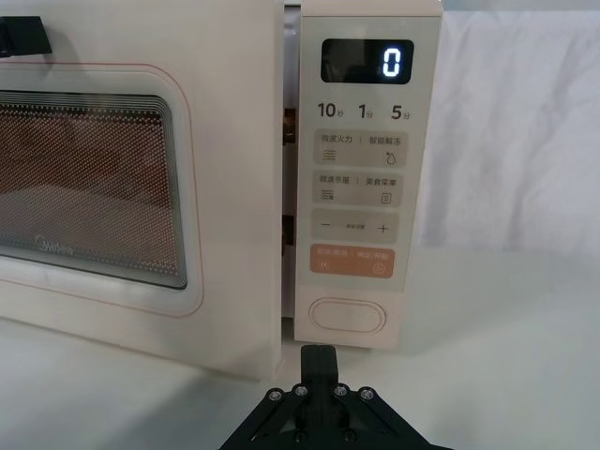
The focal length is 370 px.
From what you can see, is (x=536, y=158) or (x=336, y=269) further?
(x=536, y=158)

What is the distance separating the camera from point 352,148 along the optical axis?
9.25 inches

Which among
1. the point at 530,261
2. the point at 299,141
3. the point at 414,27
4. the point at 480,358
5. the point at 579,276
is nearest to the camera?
the point at 414,27

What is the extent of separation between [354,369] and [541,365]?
0.15 m

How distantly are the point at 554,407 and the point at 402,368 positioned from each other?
0.346 feet

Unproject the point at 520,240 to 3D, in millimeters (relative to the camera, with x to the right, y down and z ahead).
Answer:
(344, 20, 569)

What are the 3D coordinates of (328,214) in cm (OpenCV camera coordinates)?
(2.0, -0.9, 25.3)

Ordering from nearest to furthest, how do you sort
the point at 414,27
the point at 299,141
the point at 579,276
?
the point at 414,27, the point at 299,141, the point at 579,276

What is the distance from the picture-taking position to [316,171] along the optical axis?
0.24 meters

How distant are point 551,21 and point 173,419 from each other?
1.998 feet

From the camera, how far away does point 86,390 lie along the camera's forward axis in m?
0.26

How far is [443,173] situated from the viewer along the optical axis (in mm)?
558

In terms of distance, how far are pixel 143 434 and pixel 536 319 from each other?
1.170 feet

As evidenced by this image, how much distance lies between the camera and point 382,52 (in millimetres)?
213

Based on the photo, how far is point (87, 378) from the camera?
0.27 metres

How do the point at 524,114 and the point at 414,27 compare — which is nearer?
the point at 414,27

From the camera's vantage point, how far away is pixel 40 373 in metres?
0.27

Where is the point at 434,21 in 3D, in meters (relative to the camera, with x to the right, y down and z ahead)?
(0.075, -0.115, 0.203)

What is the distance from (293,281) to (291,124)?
118 millimetres

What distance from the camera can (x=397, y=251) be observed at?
10.06 inches

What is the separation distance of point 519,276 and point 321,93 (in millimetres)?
358

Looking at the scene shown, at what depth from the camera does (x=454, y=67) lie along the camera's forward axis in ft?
1.67

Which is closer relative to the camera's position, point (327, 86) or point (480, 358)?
point (327, 86)
